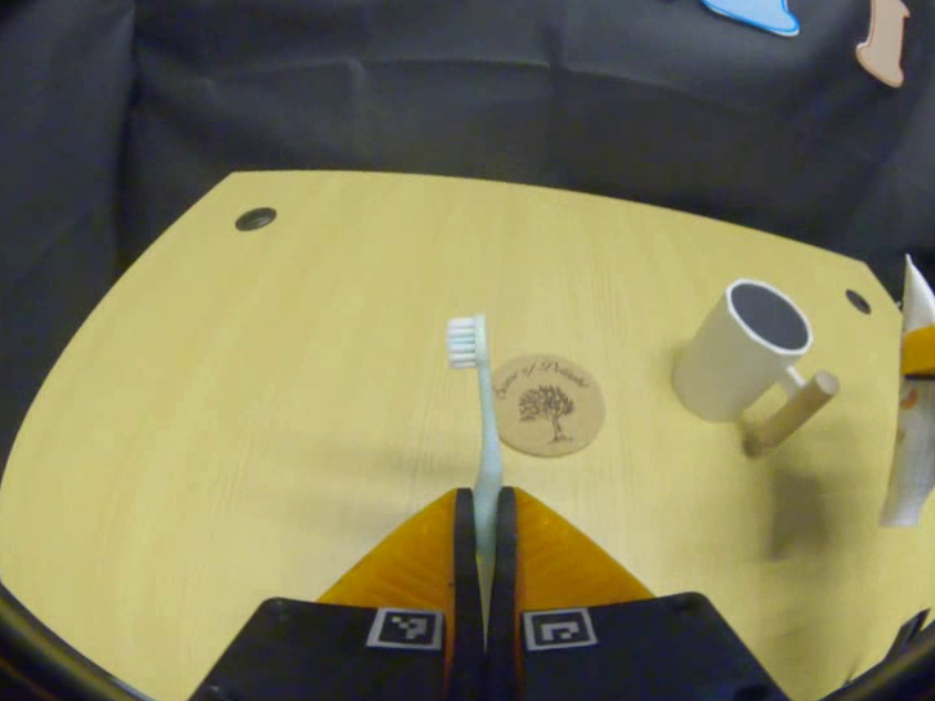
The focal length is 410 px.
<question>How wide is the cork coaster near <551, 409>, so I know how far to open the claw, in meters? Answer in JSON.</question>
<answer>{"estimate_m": 0.091}</answer>
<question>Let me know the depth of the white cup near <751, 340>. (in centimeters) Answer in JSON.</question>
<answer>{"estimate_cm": 26.5}</answer>
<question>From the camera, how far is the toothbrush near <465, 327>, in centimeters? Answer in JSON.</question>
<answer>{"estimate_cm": 16.6}</answer>
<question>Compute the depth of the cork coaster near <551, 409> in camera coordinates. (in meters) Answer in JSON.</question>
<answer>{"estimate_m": 0.330}</answer>
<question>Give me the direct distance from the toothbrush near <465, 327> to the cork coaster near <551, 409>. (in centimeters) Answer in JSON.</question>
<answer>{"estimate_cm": 19.1}</answer>
